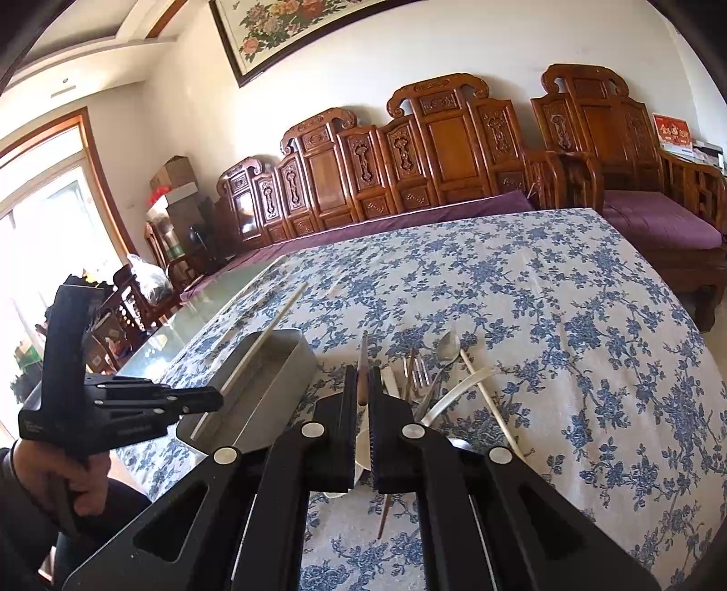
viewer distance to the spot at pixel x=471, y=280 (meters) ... 0.43
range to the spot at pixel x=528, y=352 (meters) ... 0.27
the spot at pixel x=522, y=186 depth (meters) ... 1.05
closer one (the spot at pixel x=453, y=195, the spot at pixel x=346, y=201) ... spot at pixel x=453, y=195
